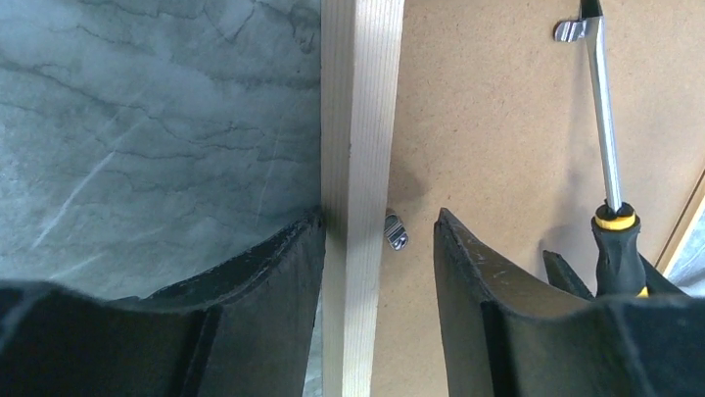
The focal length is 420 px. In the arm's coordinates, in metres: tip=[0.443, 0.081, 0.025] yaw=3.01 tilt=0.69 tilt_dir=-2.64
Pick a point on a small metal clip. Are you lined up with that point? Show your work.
Small metal clip: pixel (397, 228)
Where the gripper would land if lowered straight down: (379, 213)
Gap right in the picture: about 0.011 m
Gap up in the picture: about -0.014 m
Picture right, in the arm's axes = (cos(yaw), sin(yaw)) = (cos(3.01), sin(3.01)) = (-0.991, 0.131)
Picture up, in the arm's axes = (-sin(yaw), cos(yaw)) = (-0.131, -0.991)
Move = gap right * picture right + gap up * picture up = 0.011 * (-0.991, 0.131) + (-0.014) * (-0.131, -0.991) = (-0.009, 0.015) m
New position = tip + move = (0.443, 0.081) + (-0.009, 0.015) = (0.434, 0.096) m
Distance to move = sqrt((-0.009)^2 + 0.015^2) = 0.017 m
Lined up (within 0.02 m)? 0.017 < 0.02, so yes
